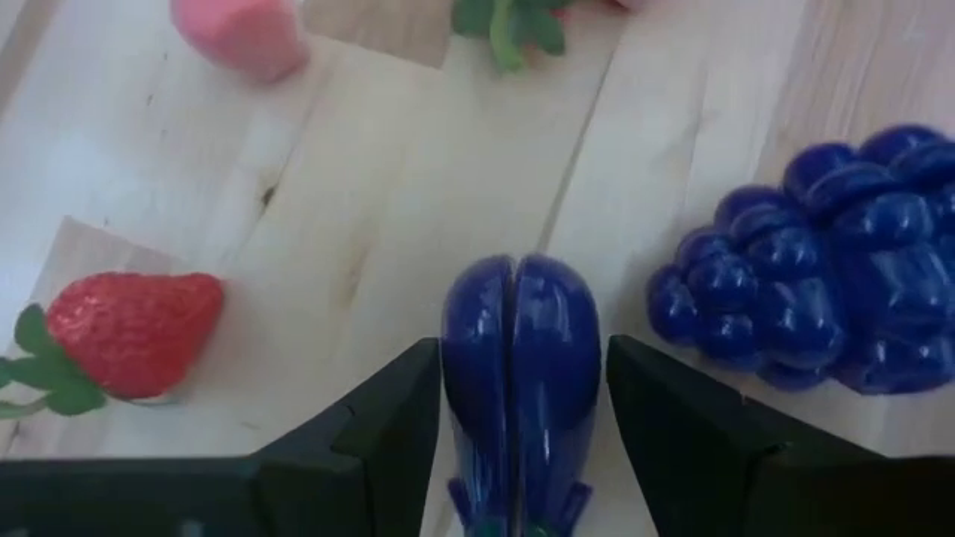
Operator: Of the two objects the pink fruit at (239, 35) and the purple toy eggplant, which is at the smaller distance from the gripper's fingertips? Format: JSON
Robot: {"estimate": "purple toy eggplant"}
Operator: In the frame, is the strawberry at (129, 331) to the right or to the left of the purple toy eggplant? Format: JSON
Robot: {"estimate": "left"}
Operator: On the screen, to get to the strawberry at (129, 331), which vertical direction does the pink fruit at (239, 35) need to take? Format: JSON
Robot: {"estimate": "down"}
